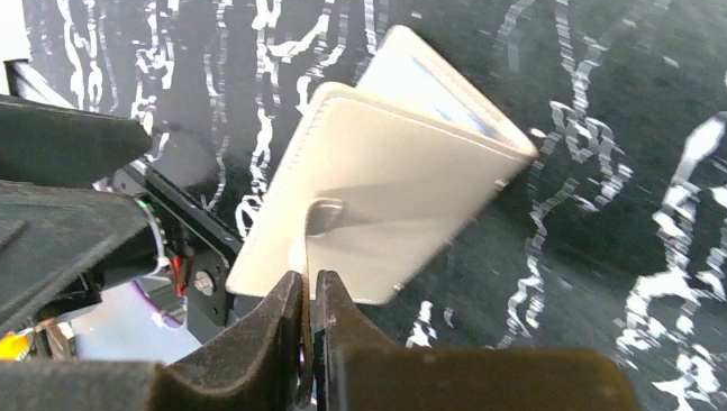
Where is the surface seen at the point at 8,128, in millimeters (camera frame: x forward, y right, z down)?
(193, -147, -32)

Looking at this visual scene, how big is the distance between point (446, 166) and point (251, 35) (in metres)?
0.152

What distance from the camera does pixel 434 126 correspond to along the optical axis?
0.516 feet

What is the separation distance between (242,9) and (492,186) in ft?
0.560

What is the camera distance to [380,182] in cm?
17.2

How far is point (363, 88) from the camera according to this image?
0.729ft

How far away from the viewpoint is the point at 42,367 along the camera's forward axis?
31 millimetres

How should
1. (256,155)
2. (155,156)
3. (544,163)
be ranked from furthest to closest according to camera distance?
(155,156)
(256,155)
(544,163)

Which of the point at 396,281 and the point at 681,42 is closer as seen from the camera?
the point at 681,42

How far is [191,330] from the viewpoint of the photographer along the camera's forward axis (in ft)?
1.347

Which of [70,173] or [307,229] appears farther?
[70,173]

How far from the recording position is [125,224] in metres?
0.157

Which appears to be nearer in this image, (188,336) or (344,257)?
(344,257)

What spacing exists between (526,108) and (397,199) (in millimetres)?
57

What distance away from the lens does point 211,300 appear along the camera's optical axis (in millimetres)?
366

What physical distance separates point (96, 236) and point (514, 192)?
15.2 cm

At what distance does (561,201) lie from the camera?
0.598 feet

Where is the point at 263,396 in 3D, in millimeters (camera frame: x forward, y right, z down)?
(75, -16, 30)

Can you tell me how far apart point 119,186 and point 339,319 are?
37.9cm

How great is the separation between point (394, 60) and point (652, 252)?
12.0cm

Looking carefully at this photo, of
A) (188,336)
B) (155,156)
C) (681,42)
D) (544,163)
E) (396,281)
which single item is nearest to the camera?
(681,42)

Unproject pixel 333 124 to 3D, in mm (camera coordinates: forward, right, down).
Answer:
(149, -9, -25)

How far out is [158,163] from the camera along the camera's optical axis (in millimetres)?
371
